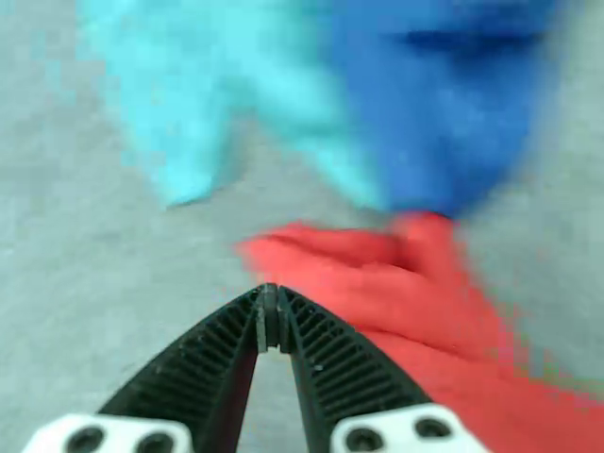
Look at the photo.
What's the depth to the blue shirt near 444,104 (mm)? Digits only. 205
What's the depth of the spot at 171,251 in this frame (mm)? Digits only. 218
i need the depth for the spot at 292,42
(in mm) Digits only. 212
The spot at 599,333 — depth (mm)? Digits only. 236
